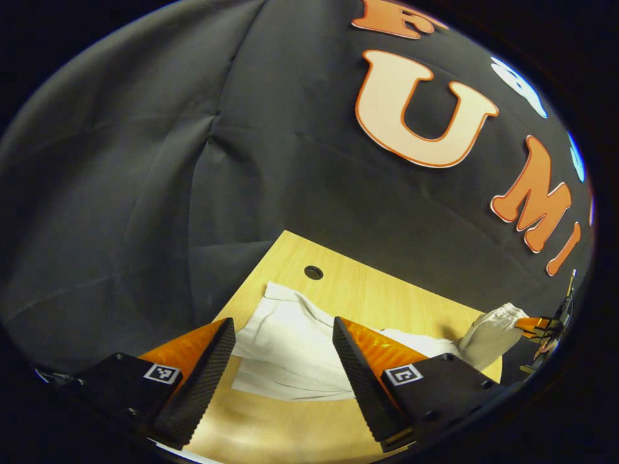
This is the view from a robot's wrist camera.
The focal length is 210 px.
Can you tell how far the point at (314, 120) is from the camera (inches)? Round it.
roughly 18 in
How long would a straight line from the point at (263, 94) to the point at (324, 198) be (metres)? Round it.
roughly 0.38 m
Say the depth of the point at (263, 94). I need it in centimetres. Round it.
roughly 41 cm
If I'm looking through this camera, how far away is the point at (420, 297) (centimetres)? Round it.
roughly 68 cm
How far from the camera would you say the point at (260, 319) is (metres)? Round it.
roughly 0.43 m
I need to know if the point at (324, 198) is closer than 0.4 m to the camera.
no
